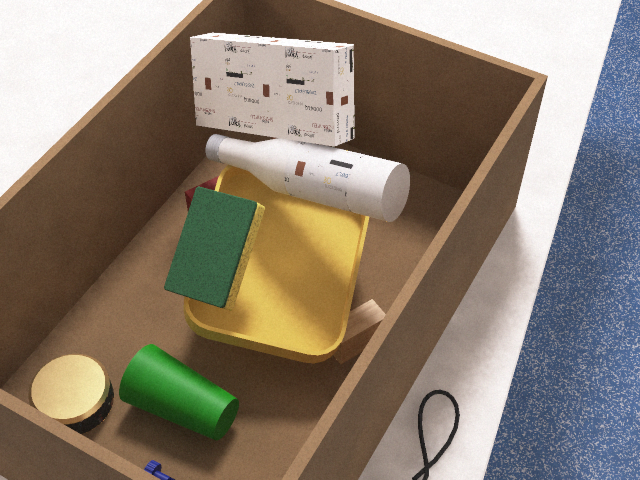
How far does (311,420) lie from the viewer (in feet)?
3.33

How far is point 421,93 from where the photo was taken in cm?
113.3

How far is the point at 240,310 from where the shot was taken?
102.0 centimetres

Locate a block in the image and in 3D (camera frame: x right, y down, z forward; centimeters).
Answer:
(359, 330), at (4.3, 9.8, 103.4)

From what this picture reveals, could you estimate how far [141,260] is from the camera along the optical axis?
45.24 inches

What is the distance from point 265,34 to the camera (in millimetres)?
1200

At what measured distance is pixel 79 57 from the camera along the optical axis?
138.3 centimetres

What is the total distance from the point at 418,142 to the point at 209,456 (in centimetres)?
47.0

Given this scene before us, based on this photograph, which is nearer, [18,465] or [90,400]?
[18,465]

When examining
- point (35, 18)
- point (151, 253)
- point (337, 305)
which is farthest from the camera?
point (35, 18)

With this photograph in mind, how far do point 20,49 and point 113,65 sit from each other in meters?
0.14

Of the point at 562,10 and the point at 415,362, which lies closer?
the point at 415,362

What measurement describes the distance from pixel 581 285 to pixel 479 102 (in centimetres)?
107.8

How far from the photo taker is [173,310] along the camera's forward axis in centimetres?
110.4

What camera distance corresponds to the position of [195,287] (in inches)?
37.76

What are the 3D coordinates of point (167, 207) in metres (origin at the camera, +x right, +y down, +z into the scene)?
(-0.193, -0.041, 1.201)

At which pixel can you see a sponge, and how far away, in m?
[214,247], 0.960 m

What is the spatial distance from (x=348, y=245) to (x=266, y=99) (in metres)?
0.19

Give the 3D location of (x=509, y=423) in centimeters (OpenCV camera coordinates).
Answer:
(37.1, 36.0, 186.4)
